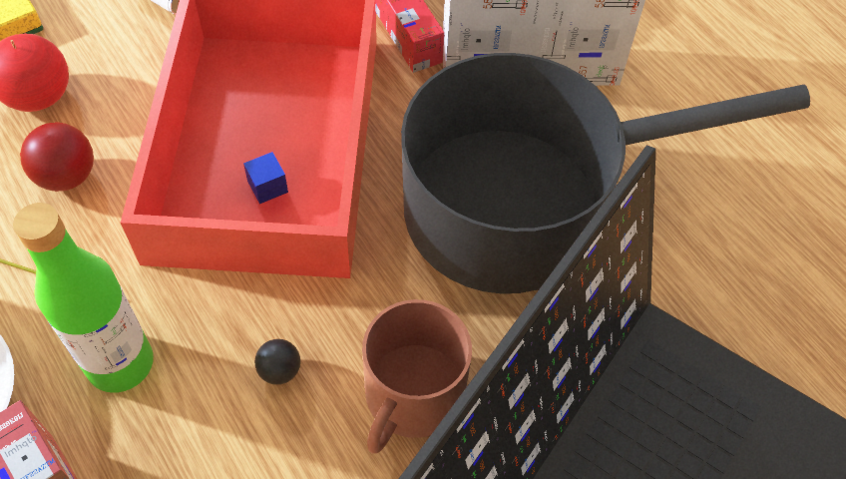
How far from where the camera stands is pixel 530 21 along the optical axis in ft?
3.09

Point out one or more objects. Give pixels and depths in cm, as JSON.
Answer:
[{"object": "ball", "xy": [277, 361], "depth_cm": 80.9}, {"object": "bottle", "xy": [84, 303], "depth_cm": 70.8}]

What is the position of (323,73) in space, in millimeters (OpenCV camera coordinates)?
(-107, -180, 1026)

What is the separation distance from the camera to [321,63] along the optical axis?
1033 mm

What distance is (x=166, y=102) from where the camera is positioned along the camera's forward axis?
0.92m

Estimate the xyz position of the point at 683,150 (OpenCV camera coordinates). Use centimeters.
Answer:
(27.1, -9.3, 98.6)

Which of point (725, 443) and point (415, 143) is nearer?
point (725, 443)

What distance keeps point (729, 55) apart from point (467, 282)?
42.4 centimetres

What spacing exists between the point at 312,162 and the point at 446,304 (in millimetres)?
209

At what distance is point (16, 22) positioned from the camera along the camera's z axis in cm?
102.4

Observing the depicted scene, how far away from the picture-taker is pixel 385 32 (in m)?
1.06

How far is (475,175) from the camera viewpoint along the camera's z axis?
95.8 centimetres

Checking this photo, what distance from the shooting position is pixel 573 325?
721 mm

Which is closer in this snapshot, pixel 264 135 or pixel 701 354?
pixel 701 354

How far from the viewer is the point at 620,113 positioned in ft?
3.31

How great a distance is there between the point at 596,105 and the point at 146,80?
1.573 feet

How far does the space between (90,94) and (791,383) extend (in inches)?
29.76
